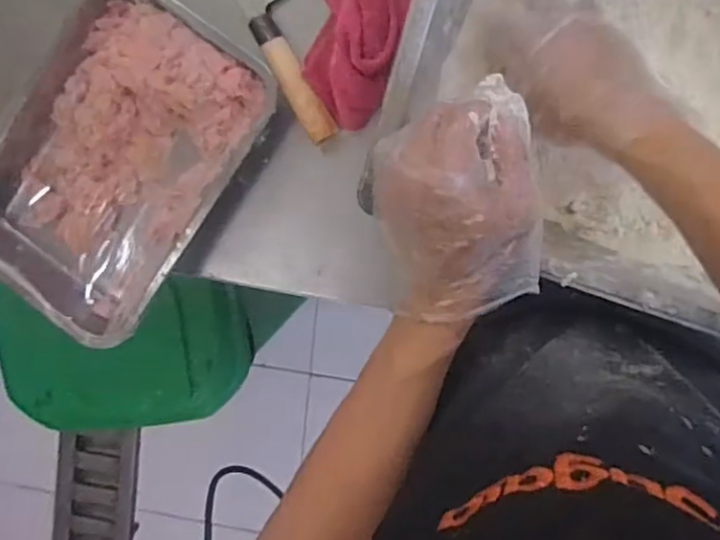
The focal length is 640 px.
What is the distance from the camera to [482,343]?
47.3 centimetres

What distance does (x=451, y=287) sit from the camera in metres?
0.394

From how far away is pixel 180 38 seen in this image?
1.863 feet

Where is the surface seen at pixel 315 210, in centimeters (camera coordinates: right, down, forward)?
(-4.2, -5.9, 62.3)

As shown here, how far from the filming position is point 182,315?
96.6 centimetres

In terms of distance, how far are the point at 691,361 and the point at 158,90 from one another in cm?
49.4

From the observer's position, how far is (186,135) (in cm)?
61.7

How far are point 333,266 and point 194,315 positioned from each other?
407 mm

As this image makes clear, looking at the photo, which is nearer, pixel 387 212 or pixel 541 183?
pixel 387 212

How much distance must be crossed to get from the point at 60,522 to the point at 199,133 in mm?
1534

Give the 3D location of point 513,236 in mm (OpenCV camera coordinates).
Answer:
(94, -21, 390)

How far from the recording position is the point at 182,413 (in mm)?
997

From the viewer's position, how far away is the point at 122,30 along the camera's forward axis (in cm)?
58.7

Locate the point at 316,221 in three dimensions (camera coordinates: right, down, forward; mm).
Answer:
(-41, -48, 625)

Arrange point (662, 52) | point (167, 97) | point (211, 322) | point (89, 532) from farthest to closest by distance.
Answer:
1. point (89, 532)
2. point (211, 322)
3. point (167, 97)
4. point (662, 52)

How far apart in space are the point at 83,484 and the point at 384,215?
5.409ft

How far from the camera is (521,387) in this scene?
40.0cm

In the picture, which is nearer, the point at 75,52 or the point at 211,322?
the point at 75,52

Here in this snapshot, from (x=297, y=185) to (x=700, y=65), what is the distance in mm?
379

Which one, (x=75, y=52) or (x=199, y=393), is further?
(x=199, y=393)

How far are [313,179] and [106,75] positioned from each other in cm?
21.7

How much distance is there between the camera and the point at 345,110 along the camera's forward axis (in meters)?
0.572

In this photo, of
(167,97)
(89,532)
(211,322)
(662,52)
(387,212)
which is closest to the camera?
(387,212)
